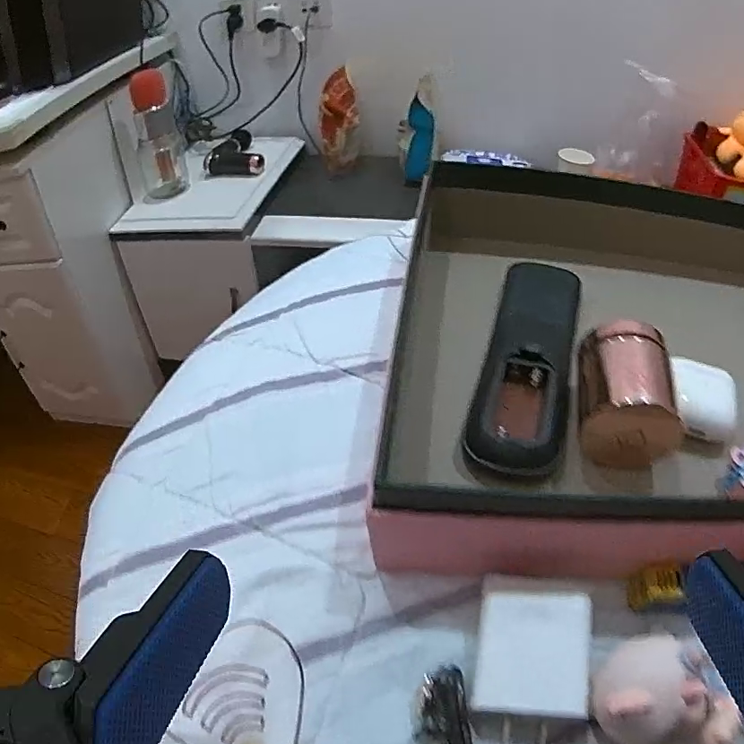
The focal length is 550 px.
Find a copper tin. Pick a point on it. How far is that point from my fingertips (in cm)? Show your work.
Where the fingertips would meet: at (451, 539), depth ≈ 13.1 cm
Copper tin: at (623, 393), depth ≈ 21.9 cm
Forward = object depth - fingertip depth = 21.9 - 13.1 = 8.8 cm
Right of the fingertips ≈ 7.0 cm
Down from the fingertips ≈ -3.5 cm
Total distance = √(forward² + right² + down²) = √(8.8² + 7.0² + (-3.5)²) = 11.8 cm
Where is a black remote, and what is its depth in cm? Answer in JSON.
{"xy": [523, 369], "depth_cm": 26.4}
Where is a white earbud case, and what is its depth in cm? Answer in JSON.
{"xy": [704, 396], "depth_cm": 25.0}
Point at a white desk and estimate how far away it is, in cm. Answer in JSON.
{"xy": [17, 163], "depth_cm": 60.1}
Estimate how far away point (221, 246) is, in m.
0.904
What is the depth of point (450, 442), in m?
0.250
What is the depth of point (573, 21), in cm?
89.5
